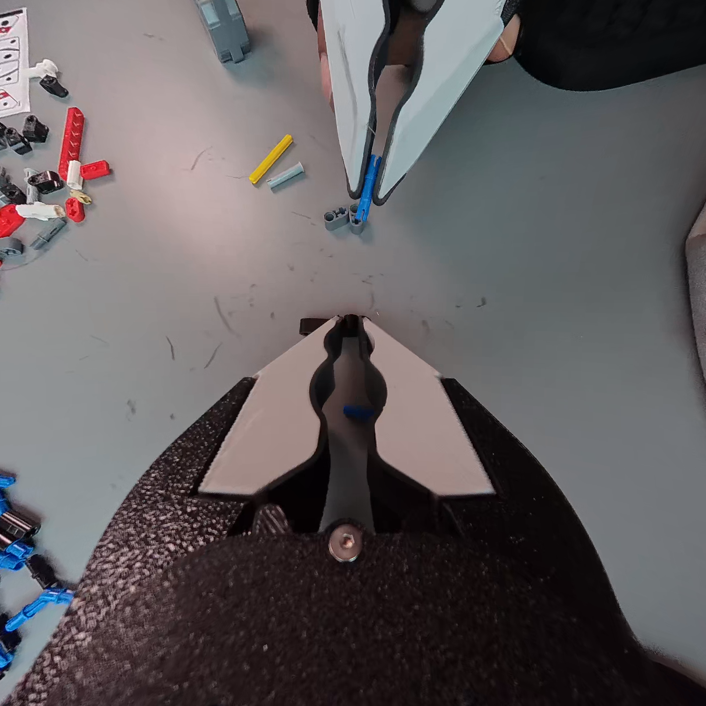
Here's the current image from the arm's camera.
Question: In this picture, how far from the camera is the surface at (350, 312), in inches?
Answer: I'd say 6.4 inches.

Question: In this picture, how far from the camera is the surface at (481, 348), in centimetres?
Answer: Close to 15.6 centimetres.

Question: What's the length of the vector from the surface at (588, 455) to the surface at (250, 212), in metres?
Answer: ~0.224 metres

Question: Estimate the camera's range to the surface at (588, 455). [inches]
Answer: 5.6 inches.

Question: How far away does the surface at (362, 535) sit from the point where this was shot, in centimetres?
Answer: It's 5.4 centimetres away.

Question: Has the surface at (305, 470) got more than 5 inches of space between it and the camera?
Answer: no

